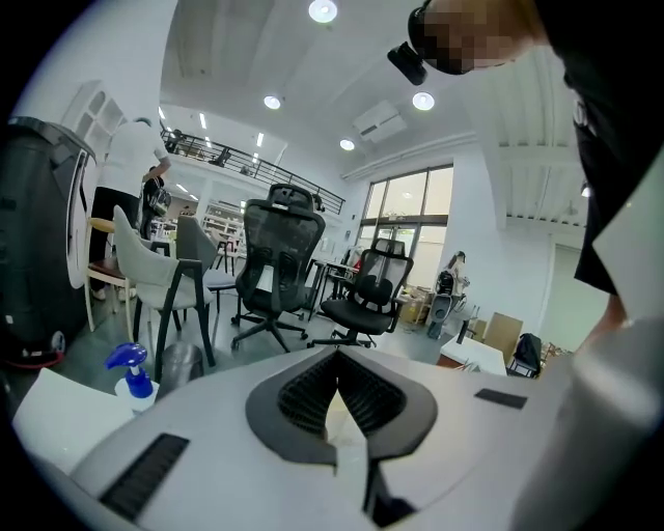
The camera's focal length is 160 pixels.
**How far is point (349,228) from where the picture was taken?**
5.76m

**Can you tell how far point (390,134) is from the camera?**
3.57m

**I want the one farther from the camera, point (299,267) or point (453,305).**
Point (453,305)

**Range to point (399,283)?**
1.32m

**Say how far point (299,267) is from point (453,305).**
2.34m

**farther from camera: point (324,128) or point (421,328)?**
Point (324,128)

